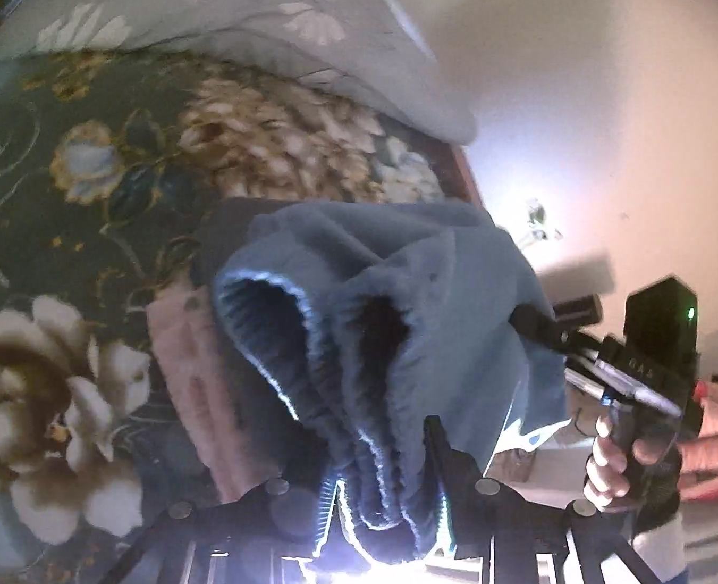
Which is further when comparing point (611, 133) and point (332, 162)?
point (611, 133)

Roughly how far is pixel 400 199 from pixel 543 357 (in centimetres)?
35.1

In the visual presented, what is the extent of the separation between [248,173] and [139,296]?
0.159m

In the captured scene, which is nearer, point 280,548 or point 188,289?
point 280,548

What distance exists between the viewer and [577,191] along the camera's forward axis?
1.318m

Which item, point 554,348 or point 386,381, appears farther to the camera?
point 554,348

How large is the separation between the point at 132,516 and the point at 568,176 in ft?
6.039

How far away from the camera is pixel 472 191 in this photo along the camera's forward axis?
74.7cm

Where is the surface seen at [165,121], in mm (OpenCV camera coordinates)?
(-180, -166, 236)

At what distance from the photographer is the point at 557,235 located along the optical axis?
143.8 cm

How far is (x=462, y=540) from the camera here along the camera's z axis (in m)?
0.057

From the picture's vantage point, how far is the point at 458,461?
8.4cm

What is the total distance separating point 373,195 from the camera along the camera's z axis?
1.428 feet

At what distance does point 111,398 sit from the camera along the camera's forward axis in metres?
0.162

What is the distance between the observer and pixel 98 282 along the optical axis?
17.4 centimetres

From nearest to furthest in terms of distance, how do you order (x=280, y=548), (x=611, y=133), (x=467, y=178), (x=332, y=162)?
1. (x=280, y=548)
2. (x=332, y=162)
3. (x=467, y=178)
4. (x=611, y=133)

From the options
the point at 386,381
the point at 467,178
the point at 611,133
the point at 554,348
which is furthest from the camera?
the point at 611,133

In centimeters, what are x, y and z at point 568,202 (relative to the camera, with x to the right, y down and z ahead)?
(103.9, -48.9, 136.2)

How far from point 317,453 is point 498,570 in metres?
0.064

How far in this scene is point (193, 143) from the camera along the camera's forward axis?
0.834ft

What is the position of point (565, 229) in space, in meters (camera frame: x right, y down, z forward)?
(1.038, -0.355, 1.407)

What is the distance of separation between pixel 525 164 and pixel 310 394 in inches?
68.38

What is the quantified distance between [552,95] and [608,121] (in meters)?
0.310
